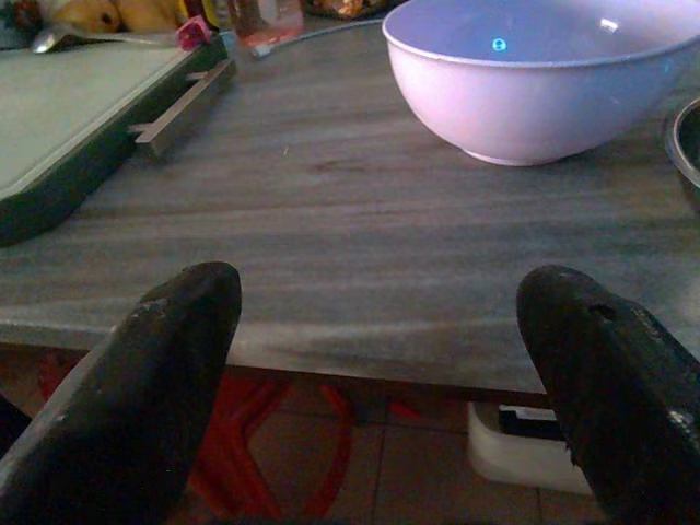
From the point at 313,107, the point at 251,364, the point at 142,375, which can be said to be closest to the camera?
the point at 142,375

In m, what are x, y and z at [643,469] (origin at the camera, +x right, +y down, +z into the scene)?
(0.041, 0.029, 0.061)

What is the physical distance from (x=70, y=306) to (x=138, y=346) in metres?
0.142

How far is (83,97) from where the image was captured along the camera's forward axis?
304 mm

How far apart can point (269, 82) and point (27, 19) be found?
28.3 cm

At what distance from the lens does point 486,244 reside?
6.95 inches

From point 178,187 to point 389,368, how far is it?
15.9 cm

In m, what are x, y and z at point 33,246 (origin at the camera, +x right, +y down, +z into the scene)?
(-0.153, -0.008, 0.213)

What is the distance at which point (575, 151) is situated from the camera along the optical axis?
0.624ft

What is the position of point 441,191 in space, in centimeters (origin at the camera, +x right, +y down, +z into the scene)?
(4.2, -3.3, 20.6)

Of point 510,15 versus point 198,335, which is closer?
point 198,335

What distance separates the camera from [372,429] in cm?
85.8

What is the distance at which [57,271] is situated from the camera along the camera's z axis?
197 mm

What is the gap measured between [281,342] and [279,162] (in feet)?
0.407

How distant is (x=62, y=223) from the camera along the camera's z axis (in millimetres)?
225

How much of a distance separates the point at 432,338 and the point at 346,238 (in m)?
0.062

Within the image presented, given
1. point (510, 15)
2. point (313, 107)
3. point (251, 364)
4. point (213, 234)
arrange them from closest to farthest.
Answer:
point (251, 364) → point (213, 234) → point (510, 15) → point (313, 107)

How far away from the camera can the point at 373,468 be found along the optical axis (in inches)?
32.05

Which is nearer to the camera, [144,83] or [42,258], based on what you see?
[42,258]

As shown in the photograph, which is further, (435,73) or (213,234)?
(213,234)

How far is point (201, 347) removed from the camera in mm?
78

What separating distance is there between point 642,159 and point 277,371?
0.188 meters

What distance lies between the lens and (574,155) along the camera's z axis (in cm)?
21.2
